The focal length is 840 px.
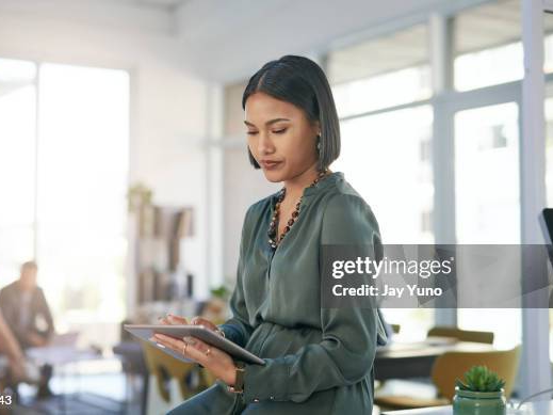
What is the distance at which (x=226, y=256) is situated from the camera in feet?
35.9

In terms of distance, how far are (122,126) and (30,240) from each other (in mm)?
1826

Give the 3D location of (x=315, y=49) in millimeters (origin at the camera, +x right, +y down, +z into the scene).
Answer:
(420, -1683, 8947)

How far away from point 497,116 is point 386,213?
1.64 meters

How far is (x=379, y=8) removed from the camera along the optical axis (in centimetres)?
789

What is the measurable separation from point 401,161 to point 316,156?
21.0ft

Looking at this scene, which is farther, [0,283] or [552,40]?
[0,283]

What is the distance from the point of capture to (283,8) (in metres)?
9.29

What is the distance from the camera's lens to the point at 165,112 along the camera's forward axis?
1073 cm

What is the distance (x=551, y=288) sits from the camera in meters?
2.56

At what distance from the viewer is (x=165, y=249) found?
10.4 meters

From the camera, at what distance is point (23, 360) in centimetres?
773

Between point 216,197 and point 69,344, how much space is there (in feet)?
12.1

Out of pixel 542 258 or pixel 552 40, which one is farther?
pixel 552 40

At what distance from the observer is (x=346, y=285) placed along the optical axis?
4.74 feet

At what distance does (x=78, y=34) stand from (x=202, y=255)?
10.5 ft

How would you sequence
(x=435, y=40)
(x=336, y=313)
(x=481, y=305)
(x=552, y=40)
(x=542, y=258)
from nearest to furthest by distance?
(x=336, y=313) → (x=542, y=258) → (x=552, y=40) → (x=481, y=305) → (x=435, y=40)

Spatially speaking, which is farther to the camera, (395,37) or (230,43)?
(230,43)

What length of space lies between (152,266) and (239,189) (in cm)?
148

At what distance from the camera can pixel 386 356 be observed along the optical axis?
436 cm

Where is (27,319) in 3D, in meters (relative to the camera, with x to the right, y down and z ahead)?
(-2.40, 1.08, 8.02)

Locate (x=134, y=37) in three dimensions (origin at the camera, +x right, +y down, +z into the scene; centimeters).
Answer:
(-178, -213, 1049)

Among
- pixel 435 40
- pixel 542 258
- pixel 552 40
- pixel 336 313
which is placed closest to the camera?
pixel 336 313
